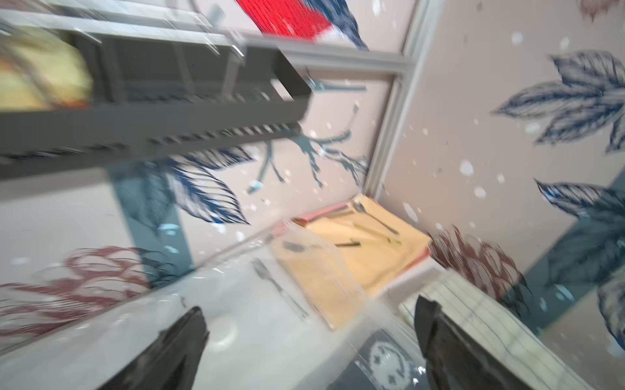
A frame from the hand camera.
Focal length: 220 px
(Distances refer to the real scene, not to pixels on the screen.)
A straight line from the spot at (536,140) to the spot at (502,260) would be 264mm long.
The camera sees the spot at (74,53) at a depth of 189mm.
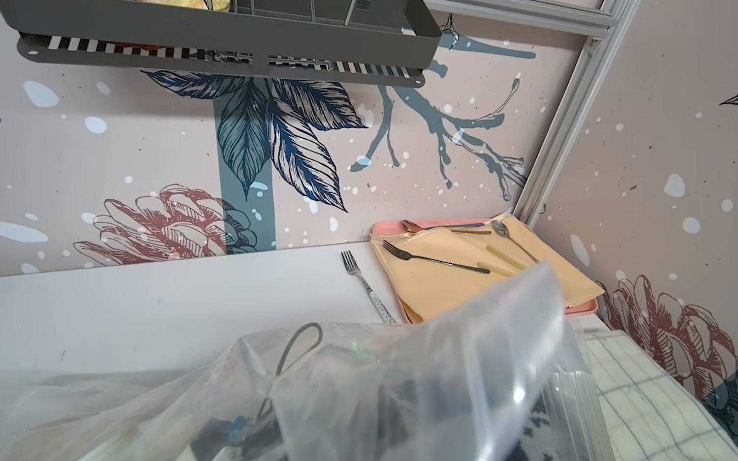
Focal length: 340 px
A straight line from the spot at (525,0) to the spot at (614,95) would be 253mm long.
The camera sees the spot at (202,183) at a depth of 560mm.
